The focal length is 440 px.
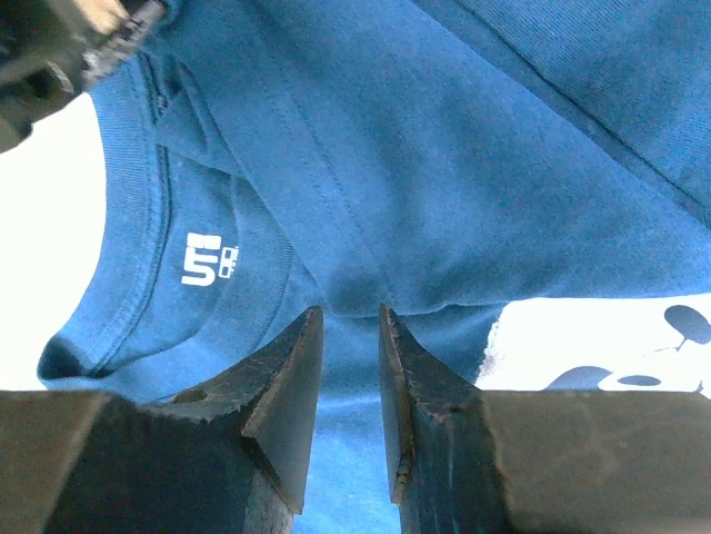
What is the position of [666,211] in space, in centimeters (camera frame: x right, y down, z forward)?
(9.0, -1.6, 12.9)

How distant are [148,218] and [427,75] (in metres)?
0.12

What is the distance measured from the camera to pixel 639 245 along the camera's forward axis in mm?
134

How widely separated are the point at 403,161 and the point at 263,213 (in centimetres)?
5.3

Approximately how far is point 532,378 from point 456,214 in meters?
0.07

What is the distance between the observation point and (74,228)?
0.17 meters

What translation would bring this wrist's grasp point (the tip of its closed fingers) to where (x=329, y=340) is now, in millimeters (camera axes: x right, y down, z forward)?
(-9, 12, 26)

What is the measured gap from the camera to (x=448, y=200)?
5.63 inches

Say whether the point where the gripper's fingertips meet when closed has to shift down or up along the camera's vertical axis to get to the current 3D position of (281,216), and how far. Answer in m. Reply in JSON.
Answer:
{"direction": "up", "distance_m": 0.035}

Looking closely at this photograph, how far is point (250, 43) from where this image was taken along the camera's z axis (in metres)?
0.14

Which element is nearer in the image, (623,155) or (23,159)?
(623,155)

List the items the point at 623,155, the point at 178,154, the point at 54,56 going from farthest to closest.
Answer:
the point at 178,154 > the point at 623,155 > the point at 54,56

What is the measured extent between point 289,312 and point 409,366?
0.09m

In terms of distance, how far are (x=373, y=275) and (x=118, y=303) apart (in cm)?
11.0

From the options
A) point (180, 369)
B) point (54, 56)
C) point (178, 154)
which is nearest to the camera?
point (54, 56)

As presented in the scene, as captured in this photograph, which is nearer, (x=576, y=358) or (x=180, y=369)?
(x=576, y=358)

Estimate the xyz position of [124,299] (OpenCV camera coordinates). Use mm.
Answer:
(-100, 15, 180)

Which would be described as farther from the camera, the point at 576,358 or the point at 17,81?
the point at 576,358

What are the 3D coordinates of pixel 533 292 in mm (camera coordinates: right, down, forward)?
(57, 9, 148)

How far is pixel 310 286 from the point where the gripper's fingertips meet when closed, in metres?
0.02

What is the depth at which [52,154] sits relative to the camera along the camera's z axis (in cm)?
16.4

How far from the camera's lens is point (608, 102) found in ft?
0.41

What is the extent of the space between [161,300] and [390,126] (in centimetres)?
11.5

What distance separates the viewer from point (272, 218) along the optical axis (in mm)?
157

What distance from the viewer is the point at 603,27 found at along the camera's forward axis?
12.3cm

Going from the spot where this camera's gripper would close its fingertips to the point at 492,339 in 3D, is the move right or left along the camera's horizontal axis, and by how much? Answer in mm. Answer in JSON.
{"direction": "right", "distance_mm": 53}

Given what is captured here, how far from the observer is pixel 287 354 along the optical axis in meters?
0.10
